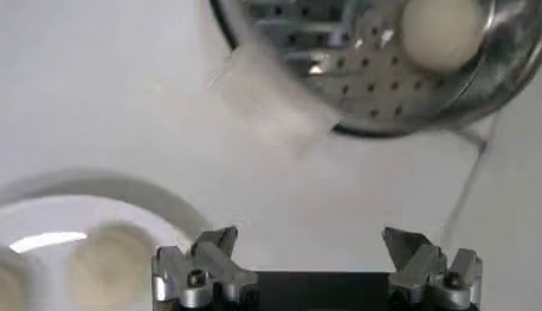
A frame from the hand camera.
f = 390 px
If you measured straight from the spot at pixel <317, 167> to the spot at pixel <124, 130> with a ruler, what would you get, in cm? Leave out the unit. 23
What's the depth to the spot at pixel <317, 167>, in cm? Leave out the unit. 48
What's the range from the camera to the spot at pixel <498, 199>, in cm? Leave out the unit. 48
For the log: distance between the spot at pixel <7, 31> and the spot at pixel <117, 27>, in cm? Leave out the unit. 10
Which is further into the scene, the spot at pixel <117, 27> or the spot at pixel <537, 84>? spot at pixel <537, 84>
